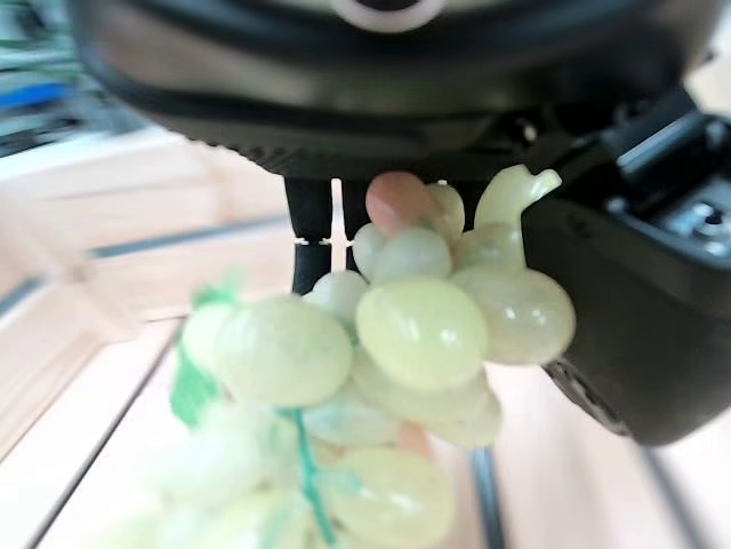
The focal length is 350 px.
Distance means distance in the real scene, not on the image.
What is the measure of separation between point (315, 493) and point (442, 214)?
79 millimetres

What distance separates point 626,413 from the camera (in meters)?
0.09

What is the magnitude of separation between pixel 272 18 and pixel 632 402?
10.5 centimetres

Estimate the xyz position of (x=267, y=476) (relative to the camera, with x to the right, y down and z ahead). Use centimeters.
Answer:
(-3.1, 5.1, 9.2)

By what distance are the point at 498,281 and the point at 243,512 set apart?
0.09 m

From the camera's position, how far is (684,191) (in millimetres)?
55

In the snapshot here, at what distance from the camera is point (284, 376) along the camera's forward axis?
2.84 inches

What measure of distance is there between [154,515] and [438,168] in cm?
14.3

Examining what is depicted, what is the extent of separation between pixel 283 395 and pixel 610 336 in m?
0.07

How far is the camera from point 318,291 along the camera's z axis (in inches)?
3.62

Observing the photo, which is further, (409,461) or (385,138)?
(409,461)

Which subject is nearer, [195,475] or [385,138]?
[385,138]

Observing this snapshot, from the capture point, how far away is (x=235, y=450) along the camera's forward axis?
10.3cm

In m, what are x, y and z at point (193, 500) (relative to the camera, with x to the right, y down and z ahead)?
(-0.060, 0.067, 0.108)

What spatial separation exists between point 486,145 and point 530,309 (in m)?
0.04

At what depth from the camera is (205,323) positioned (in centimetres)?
12.6

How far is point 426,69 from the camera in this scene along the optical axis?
0.153ft

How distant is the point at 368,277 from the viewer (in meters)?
0.09

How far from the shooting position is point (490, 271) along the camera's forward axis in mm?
86

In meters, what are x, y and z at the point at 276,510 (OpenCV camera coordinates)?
(-0.026, 0.055, 0.085)
